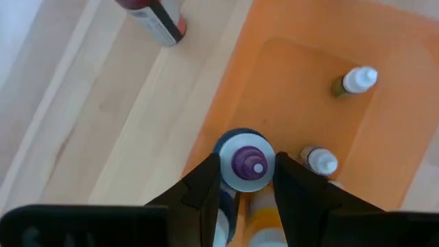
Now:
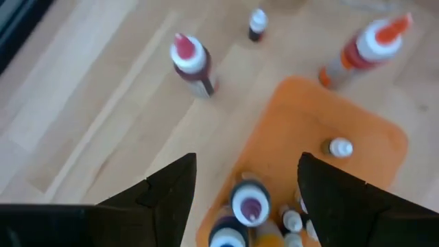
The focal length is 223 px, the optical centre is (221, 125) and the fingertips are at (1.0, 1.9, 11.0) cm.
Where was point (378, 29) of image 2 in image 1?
out of view
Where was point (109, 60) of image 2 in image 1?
[51, 14]
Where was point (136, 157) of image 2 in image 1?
[100, 130]
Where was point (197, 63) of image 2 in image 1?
out of view
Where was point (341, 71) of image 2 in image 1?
out of view
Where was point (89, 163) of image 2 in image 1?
[47, 145]
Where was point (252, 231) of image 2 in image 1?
[245, 205]
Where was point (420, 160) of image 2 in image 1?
out of view
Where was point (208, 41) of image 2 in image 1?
out of view
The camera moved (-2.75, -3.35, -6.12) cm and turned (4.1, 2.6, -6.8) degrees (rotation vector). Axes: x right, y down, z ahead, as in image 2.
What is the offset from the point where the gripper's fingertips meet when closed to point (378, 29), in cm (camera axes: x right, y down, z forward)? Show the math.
Same point in image 1: out of view, so can't triangulate
Depth by eye ~ 17.5 cm
Right of the camera ~ 12.6 cm
Down from the camera ~ -7.7 cm
From the fingertips = (right, down, depth) - fingertips = (12.6, -7.7, 17.5) - (1.0, 1.9, 11.0) = (11.6, -9.6, 6.5) cm
Between the fingers? no
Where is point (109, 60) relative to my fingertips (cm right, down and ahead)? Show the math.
Same point in image 1: (51, 14)
Lens distortion: small
With the camera's turn undone = (51, 14) rotated by (-4.1, -2.6, 6.8) degrees = (55, 10)
Shift in x = 55 - 109 = -54 px
Pixels from centre = 55 - 221 = -166 px
Depth = (focal length * move right - pixels from centre * move ahead) / shift = (223 * (-2.75) - (-166) * (-6.12)) / (-54) = (-613.25 - 1015.92) / (-54) = -1629.17 / (-54) = 30.2 cm
Right of the camera ~ -15.3 cm
Down from the camera ~ -8.9 cm
From the fingertips = (right, down, depth) - fingertips = (-15.3, -8.9, 30.2) - (1.0, 1.9, 11.0) = (-16.3, -10.8, 19.2) cm
Between the fingers? no
